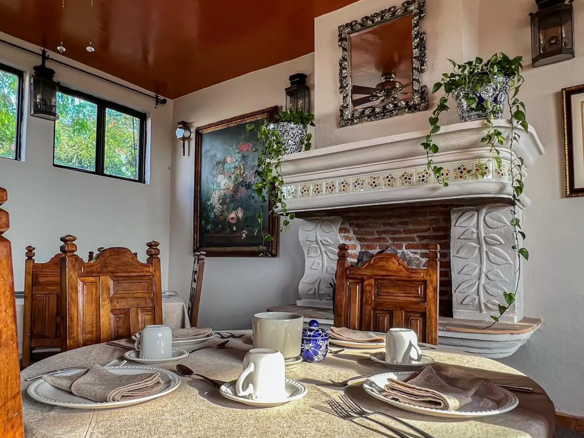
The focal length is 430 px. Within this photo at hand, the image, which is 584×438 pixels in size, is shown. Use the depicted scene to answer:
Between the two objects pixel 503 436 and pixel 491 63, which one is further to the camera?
pixel 491 63

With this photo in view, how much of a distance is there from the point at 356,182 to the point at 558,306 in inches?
54.8

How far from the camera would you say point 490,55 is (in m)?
2.91

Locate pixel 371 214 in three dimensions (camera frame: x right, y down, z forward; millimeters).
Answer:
(566, -31, 3084)

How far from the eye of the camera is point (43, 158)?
3.63 metres

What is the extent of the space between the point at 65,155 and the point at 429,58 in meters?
3.12

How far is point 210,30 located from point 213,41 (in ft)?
0.58

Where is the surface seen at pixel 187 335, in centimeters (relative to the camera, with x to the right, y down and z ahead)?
(-31, 34, 124)

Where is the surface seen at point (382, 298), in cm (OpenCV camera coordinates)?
(32, 28, 154)

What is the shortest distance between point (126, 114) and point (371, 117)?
2.81 m

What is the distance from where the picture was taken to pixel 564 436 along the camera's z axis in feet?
7.63

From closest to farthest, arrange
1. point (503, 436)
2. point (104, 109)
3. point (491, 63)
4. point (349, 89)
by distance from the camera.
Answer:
point (503, 436), point (491, 63), point (349, 89), point (104, 109)

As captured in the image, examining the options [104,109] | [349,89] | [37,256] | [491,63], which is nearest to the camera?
[491,63]

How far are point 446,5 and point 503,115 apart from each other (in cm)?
74

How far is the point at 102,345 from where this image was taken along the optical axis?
3.79ft

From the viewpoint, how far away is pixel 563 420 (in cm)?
245

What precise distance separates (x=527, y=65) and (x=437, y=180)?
106 centimetres

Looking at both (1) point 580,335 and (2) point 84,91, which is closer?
(1) point 580,335

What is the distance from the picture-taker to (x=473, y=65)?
89.8 inches

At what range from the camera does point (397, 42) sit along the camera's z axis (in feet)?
9.21

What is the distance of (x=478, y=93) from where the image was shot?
2.25 meters

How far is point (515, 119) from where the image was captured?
2.31 m

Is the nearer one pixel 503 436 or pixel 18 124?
pixel 503 436
